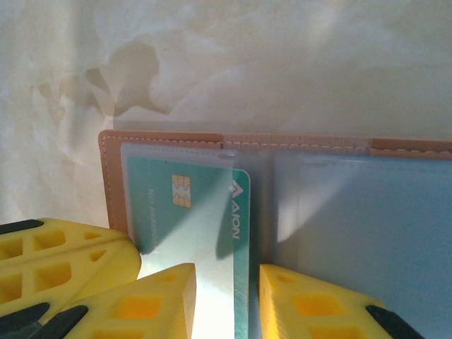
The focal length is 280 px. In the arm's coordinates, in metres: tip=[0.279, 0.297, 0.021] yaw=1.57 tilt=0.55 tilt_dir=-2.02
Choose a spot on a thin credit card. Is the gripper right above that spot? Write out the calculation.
Thin credit card: pixel (188, 208)
Going straight down, the gripper lands at: (229, 275)
Gap right in the picture ≈ -0.015 m
Gap up in the picture ≈ 0.021 m
Picture right, in the arm's axes = (cos(yaw), sin(yaw)) = (cos(1.57), sin(1.57)) = (0.001, 1.000)
Picture up, in the arm's axes = (-sin(yaw), cos(yaw)) = (-1.000, 0.001)
Move = gap right * picture right + gap up * picture up = -0.015 * (0.001, 1.000) + 0.021 * (-1.000, 0.001) = (-0.021, -0.015) m
Goal = tip + move = (0.279, 0.297) + (-0.021, -0.015) = (0.258, 0.282) m
Distance to move = sqrt((-0.021)^2 + (-0.015)^2) = 0.026 m
Lined up (within 0.02 m)? 0.026 >= 0.02, so no
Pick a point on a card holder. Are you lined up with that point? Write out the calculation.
Card holder: pixel (350, 212)
Going straight down, the gripper lands at: (229, 275)
Gap right in the picture ≈ 0.035 m
Gap up in the picture ≈ 0.026 m
Picture right, in the arm's axes = (cos(yaw), sin(yaw)) = (cos(1.57), sin(1.57)) = (0.001, 1.000)
Picture up, in the arm's axes = (-sin(yaw), cos(yaw)) = (-1.000, 0.001)
Move = gap right * picture right + gap up * picture up = 0.035 * (0.001, 1.000) + 0.026 * (-1.000, 0.001) = (-0.026, 0.035) m
Goal = tip + move = (0.279, 0.297) + (-0.026, 0.035) = (0.253, 0.332) m
Distance to move = sqrt((-0.026)^2 + 0.035^2) = 0.044 m
Lined up (within 0.02 m)? 0.044 >= 0.02, so no
